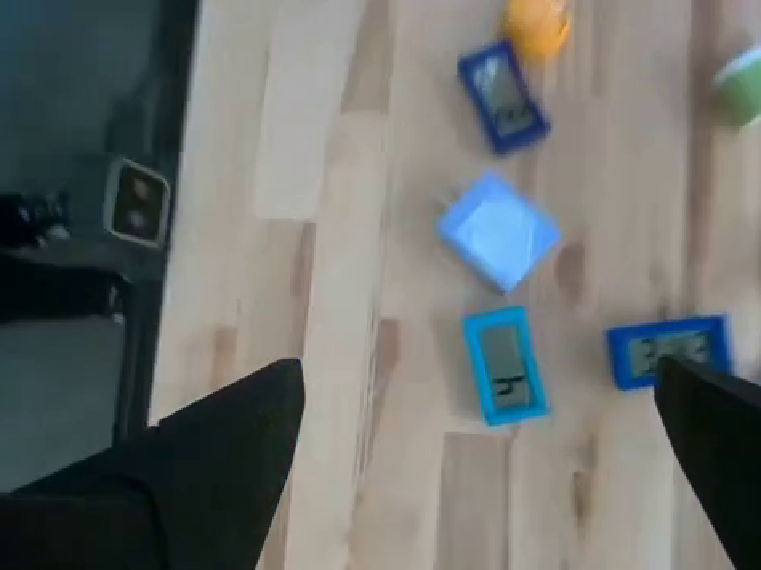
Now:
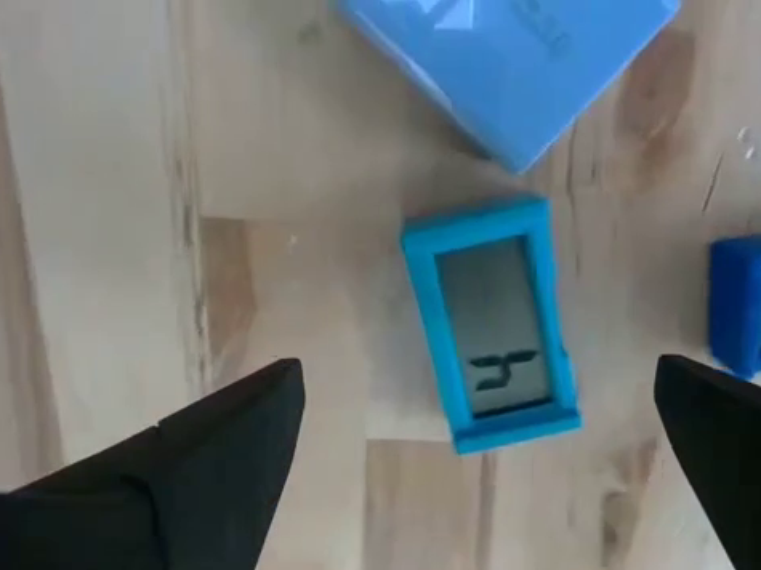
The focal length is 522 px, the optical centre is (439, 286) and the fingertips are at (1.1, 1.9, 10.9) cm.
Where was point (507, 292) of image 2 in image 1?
[509, 347]
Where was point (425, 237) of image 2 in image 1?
[473, 320]
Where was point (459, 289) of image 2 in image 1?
[487, 346]
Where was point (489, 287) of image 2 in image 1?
[501, 345]
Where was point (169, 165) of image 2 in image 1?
[370, 297]
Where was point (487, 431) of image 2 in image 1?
[503, 414]
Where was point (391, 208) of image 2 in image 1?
[460, 315]
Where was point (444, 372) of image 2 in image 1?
[481, 385]
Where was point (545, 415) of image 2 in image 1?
[530, 408]
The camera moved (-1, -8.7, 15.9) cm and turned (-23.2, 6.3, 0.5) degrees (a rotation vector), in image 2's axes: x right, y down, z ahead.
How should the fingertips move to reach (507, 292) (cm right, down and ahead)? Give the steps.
Same point in image 1: (509, 347)
Lens distortion: small
With the camera's turn undone = (509, 347) rotated by (23.2, -6.3, -0.5) degrees = (451, 131)
Parallax in y = 131 - 292 = -161 px
Pixels from centre = 131 - 286 = -155 px
Depth = (focal length * move down - pixels from centre * move ahead) / parallax = (522 * (-8.7) - (-155) * 15.9) / (-161) = (-4541.4 - (-2464.5)) / (-161) = -2076.9 / (-161) = 12.9 cm
Right of the camera = (x - centre x) * depth / focal length = (507 - 439) * 12.9 / 522 = 1.7 cm
Down from the camera = (y - centre y) * depth / focal length = (292 - 286) * 12.9 / 522 = 0.1 cm
Offset = (right, down, depth) - fingertips = (1.7, 0.1, 12.9) - (1.1, 1.9, 10.9) = (0.6, -1.8, 2.0) cm
Between the fingers? no
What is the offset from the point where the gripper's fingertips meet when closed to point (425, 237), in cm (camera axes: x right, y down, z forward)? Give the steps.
Same point in image 1: (473, 320)
Lens distortion: small
With the camera's turn undone = (473, 320) rotated by (23.2, -6.3, -0.5) degrees = (414, 101)
Parallax in y = 101 - 237 = -136 px
Pixels from centre = 101 - 286 = -185 px
Depth = (focal length * move down - pixels from centre * move ahead) / parallax = (522 * (-8.7) - (-185) * 15.9) / (-136) = (-4541.4 - (-2941.5)) / (-136) = -1599.9 / (-136) = 11.8 cm
Right of the camera = (x - centre x) * depth / focal length = (425 - 439) * 11.8 / 522 = -0.3 cm
Down from the camera = (y - centre y) * depth / focal length = (237 - 286) * 11.8 / 522 = -1.1 cm
Offset = (right, down, depth) - fingertips = (-0.3, -1.1, 11.8) - (1.1, 1.9, 10.9) = (-1.4, -3.0, 0.9) cm
Between the fingers? no
